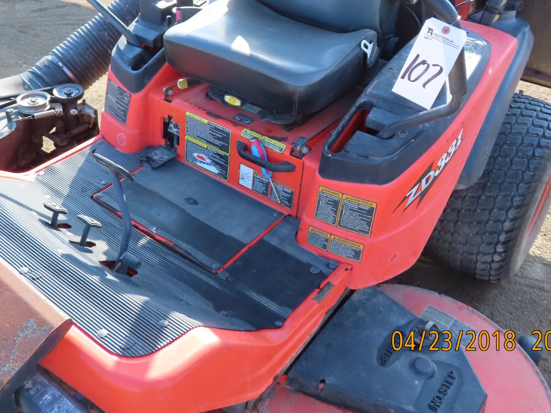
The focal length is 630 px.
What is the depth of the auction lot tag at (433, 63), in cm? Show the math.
Endpoints: (449, 24), (410, 100)
Real size: about 21.0 cm
Apparent size = sqrt((449 - 410)^2 + (100 - 24)^2) = 85 px
Distance from the camera = focal length * real size / apparent size = 630 * 21.0 / 85 = 155.6 cm
